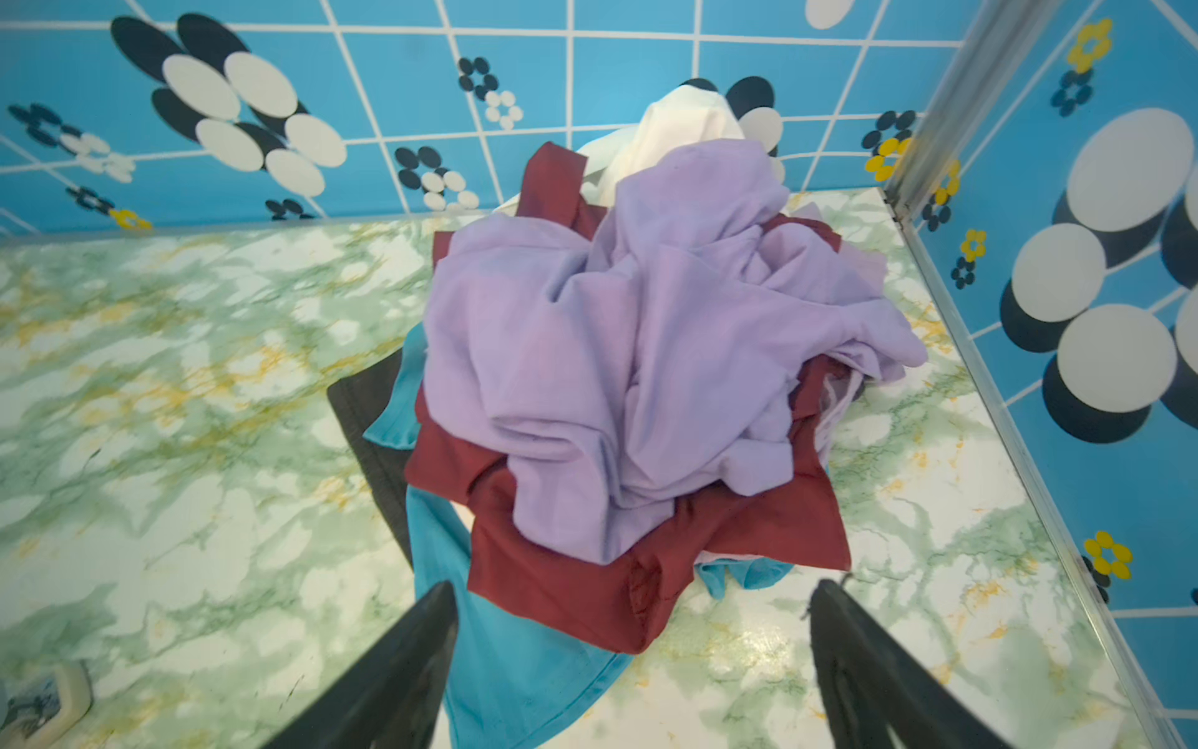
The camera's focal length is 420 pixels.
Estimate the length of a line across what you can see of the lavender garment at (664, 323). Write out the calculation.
Physical span ≈ 21.8 cm
Endpoints: (500, 451), (793, 224)
Span in pixels = sqrt((793 - 500)^2 + (451 - 224)^2) = 371 px
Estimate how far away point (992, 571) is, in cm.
30.1
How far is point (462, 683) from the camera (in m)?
0.275
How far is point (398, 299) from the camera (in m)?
0.435
